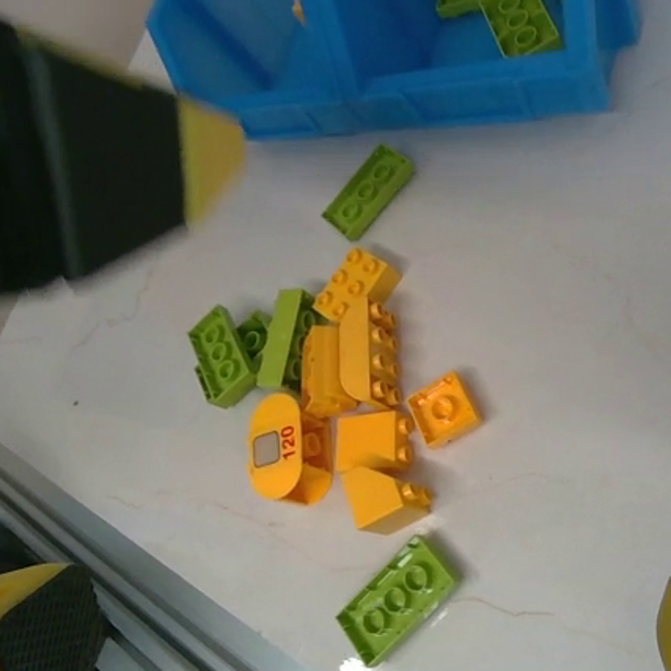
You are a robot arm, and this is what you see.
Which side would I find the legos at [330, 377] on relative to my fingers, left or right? Left.
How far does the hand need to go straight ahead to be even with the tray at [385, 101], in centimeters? 33.6 cm.
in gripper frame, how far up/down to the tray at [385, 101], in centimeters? Up by 5.4 cm.
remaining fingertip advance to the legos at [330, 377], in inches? 9.7 in.
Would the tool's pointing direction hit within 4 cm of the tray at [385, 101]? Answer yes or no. No.
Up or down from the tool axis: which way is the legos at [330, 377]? Down.
